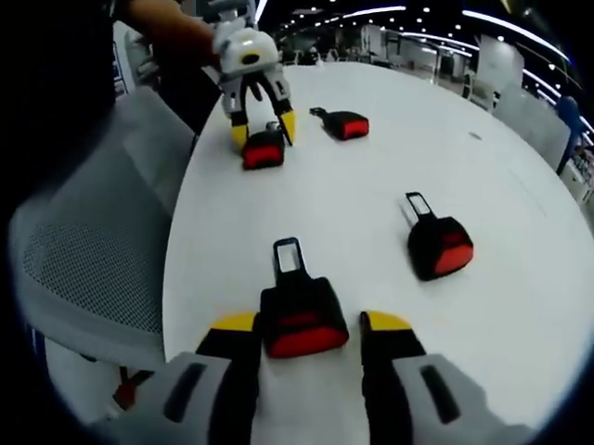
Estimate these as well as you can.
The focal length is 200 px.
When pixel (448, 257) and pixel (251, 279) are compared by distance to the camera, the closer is pixel (448, 257).
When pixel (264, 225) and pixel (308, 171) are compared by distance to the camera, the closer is pixel (264, 225).
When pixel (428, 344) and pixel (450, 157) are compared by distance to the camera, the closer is pixel (428, 344).
